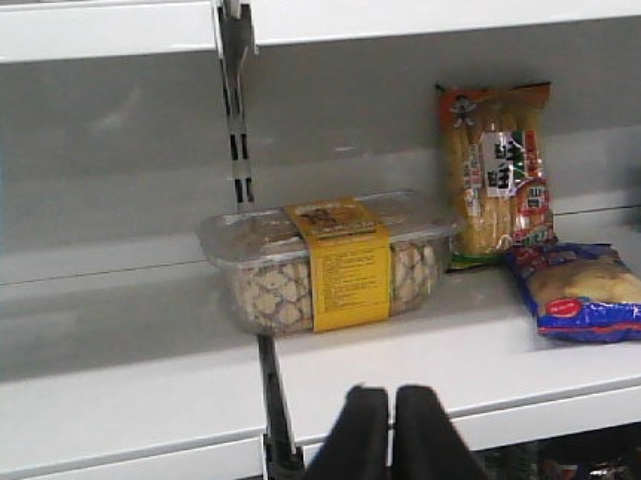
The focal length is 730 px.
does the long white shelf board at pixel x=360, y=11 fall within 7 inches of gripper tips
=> No.
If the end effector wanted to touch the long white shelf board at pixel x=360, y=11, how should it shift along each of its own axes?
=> Left 0.6 inches / up 2.0 inches / forward 13.8 inches.
